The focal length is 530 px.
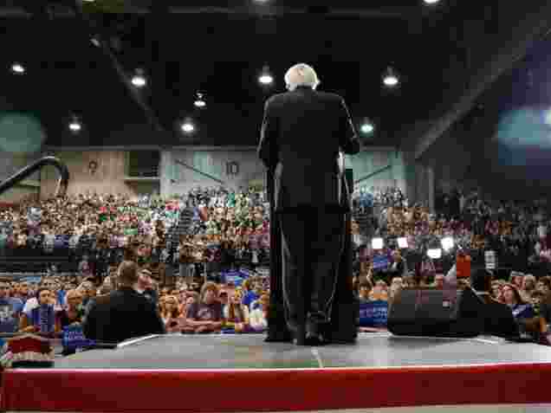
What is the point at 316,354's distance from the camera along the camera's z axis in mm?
2261

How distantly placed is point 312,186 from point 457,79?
1331 cm

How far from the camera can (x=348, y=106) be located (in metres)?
20.1

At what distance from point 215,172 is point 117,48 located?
35.9 ft

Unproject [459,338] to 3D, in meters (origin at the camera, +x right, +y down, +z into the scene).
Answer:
(1.14, 0.82, 3.20)

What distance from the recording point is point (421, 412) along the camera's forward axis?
5.51 ft

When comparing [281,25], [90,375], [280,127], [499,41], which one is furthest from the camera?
[281,25]

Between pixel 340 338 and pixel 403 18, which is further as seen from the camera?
pixel 403 18

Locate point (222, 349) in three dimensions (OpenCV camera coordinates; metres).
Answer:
(-0.26, 0.71, 2.63)

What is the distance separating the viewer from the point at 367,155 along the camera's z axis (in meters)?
24.4

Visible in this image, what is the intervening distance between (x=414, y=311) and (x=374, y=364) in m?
1.73

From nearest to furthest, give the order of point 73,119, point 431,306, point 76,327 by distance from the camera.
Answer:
point 431,306 → point 76,327 → point 73,119

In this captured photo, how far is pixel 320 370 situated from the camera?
5.54 ft

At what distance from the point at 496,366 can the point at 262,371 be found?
773 mm

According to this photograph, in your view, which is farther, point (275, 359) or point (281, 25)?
point (281, 25)

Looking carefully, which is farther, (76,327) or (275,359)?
(76,327)

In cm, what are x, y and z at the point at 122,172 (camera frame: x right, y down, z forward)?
(-718, -159, 2541)

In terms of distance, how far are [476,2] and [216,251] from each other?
8.88 metres

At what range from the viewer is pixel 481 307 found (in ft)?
12.1

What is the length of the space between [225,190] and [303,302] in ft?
70.7

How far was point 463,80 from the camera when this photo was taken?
550 inches

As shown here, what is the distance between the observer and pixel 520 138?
15.6 m

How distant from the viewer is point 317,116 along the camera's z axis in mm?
2772
